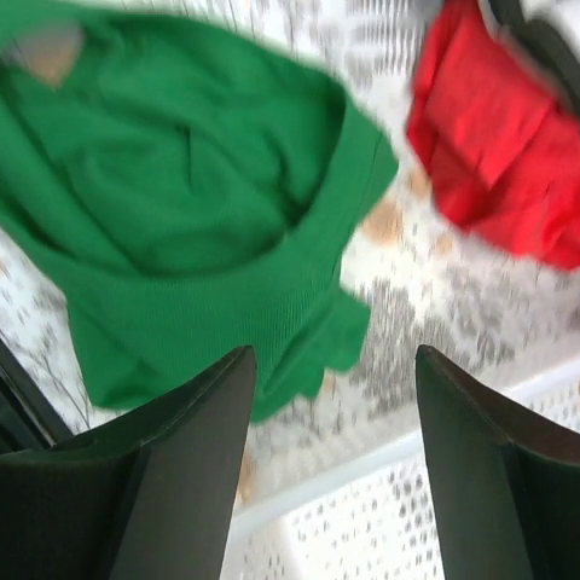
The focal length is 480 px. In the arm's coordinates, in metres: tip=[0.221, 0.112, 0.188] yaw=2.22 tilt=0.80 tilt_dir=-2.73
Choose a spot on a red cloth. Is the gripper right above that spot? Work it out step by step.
Red cloth: at (516, 172)
Where the gripper would land: (291, 314)
Offset right in the image ~ 0.139 m
Offset up in the image ~ 0.080 m
Image right, in the arm's axes = (cos(yaw), sin(yaw)) = (cos(2.22), sin(2.22)) = (-0.605, 0.797)
Image up, in the arm's axes = (-sin(yaw), cos(yaw)) = (-0.797, -0.605)
Move = offset right * image right + offset up * image up = 0.139 * (-0.605, 0.797) + 0.080 * (-0.797, -0.605) = (-0.148, 0.062) m
Goal = tip + move = (0.221, 0.112) + (-0.148, 0.062) = (0.073, 0.174) m
Length of the move = sqrt((-0.148)**2 + 0.062**2) = 0.160 m
Lined up (within 0.02 m)? 0.160 >= 0.02, so no
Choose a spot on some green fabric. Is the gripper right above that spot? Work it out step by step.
Green fabric: at (189, 186)
Where the gripper would land: (291, 314)
Offset right in the image ~ -0.050 m
Offset up in the image ~ 0.066 m
Image right, in the arm's axes = (cos(yaw), sin(yaw)) = (cos(2.22), sin(2.22)) = (-0.605, 0.797)
Image up, in the arm's axes = (-sin(yaw), cos(yaw)) = (-0.797, -0.605)
Move = offset right * image right + offset up * image up = -0.050 * (-0.605, 0.797) + 0.066 * (-0.797, -0.605) = (-0.022, -0.080) m
Goal = tip + move = (0.221, 0.112) + (-0.022, -0.080) = (0.199, 0.032) m
Length of the move = sqrt((-0.022)**2 + (-0.080)**2) = 0.083 m
Lined up (within 0.02 m)? 0.083 >= 0.02, so no
